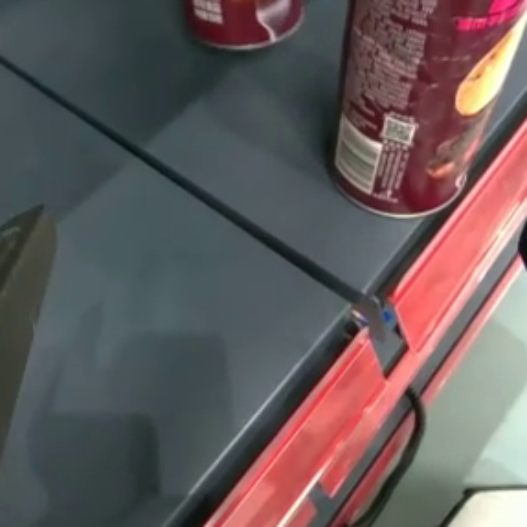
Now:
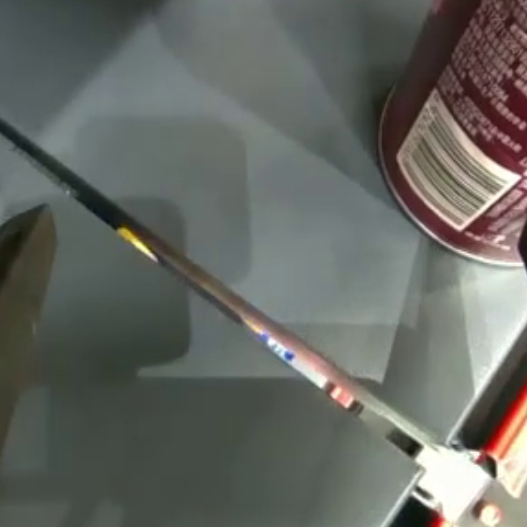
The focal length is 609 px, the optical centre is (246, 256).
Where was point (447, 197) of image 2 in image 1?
[358, 172]
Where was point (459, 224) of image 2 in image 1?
[369, 189]
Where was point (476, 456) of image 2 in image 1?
[381, 310]
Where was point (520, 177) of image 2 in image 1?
[382, 144]
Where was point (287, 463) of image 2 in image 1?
[273, 311]
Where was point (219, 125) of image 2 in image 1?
[240, 152]
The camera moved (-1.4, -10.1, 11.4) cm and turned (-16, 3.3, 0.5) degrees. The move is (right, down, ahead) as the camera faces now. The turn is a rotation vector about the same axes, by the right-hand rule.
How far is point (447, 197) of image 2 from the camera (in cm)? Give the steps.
In image 1: (358, 172)
Lens distortion: small
Corrected for the turn = (358, 172) rotated by (16, -3.3, -0.5) degrees = (328, -13)
Parallax in y = -13 - 197 = -210 px
Pixels from centre = -13 - 256 = -269 px
Depth = (focal length · move down - pixels from centre · move ahead) / parallax = (609 · (-10.1) - (-269) · 11.4) / (-210) = (-6150.9 - (-3066.6)) / (-210) = -3084.3 / (-210) = 14.7 cm
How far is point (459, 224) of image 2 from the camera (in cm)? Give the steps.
In image 1: (369, 189)
Lens distortion: small
Corrected for the turn = (369, 189) rotated by (16, -3.3, -0.5) degrees = (339, 7)
Parallax in y = 7 - 224 = -217 px
Pixels from centre = 7 - 256 = -249 px
Depth = (focal length · move down - pixels from centre · move ahead) / parallax = (609 · (-10.1) - (-249) · 11.4) / (-217) = (-6150.9 - (-2838.6)) / (-217) = -3312.3 / (-217) = 15.3 cm
